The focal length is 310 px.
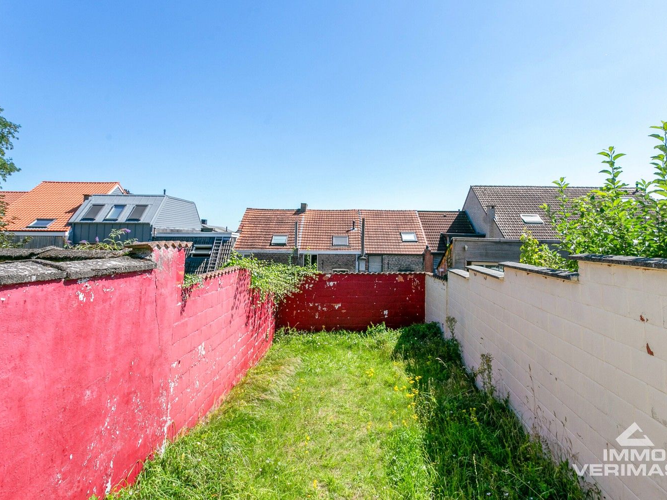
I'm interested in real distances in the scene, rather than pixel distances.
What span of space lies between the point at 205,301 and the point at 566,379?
3785 millimetres

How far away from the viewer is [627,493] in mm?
1867

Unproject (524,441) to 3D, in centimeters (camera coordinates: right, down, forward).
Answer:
(189, 189, 294)

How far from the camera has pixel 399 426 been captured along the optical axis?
3598 mm

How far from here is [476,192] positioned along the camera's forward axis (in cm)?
1786

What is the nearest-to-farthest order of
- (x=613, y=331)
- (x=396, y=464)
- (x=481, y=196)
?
(x=613, y=331) → (x=396, y=464) → (x=481, y=196)

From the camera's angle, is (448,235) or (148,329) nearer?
(148,329)

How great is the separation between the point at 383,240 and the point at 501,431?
54.0 feet

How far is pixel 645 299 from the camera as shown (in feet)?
5.68

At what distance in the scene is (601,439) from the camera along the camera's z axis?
2070 millimetres

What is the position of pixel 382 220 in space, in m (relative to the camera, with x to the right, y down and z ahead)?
(3.37, -1.97, 20.66)

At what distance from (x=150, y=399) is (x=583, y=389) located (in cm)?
354

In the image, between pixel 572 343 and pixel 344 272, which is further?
pixel 344 272

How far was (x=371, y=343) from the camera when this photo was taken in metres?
6.89

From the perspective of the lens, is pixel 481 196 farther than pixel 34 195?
No

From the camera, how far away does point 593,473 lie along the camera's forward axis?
2153 mm

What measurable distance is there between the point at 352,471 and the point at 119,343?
2.34 m

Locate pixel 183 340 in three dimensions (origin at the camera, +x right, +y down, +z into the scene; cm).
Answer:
(-156, 95, 333)

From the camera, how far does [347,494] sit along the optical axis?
2.67 meters

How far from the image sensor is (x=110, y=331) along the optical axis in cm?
229

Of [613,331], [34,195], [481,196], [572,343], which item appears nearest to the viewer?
[613,331]

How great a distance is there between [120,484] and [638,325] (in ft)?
12.2

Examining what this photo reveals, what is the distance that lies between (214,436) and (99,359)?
1.62 meters
